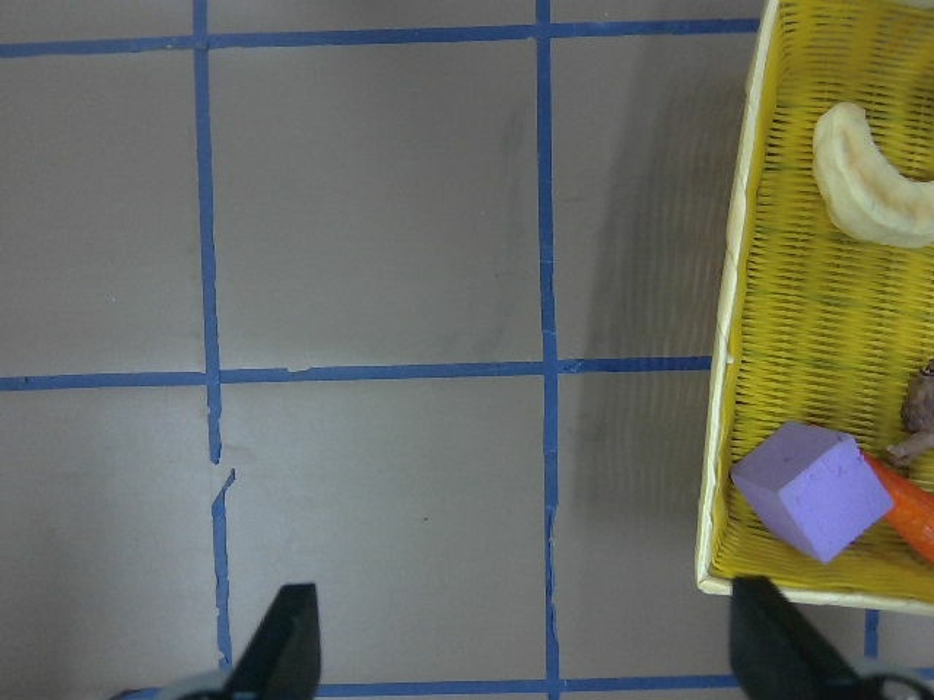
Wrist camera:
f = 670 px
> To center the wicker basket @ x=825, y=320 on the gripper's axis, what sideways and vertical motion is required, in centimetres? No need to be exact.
24 cm to the right, then 5 cm up
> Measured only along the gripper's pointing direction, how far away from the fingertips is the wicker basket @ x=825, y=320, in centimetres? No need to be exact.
Approx. 33 cm
